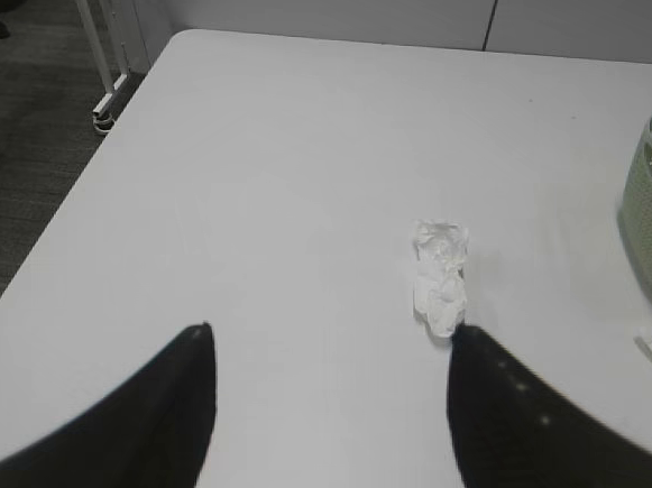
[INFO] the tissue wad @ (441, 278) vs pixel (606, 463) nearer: pixel (606, 463)
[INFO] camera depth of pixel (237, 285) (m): 0.436
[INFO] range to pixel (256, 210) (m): 0.490
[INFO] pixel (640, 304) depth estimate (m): 0.435
